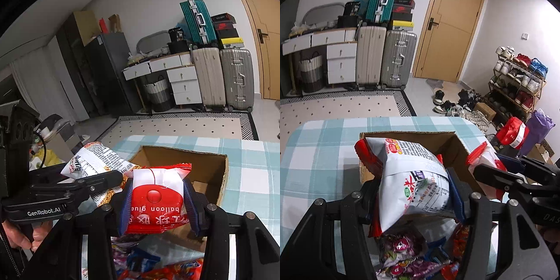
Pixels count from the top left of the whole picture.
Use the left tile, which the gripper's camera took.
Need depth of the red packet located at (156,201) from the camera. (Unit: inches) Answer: Around 3.9 in
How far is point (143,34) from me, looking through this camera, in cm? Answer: Around 178.0 cm
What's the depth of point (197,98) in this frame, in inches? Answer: Around 69.9 in
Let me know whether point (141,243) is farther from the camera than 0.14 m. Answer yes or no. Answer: Yes
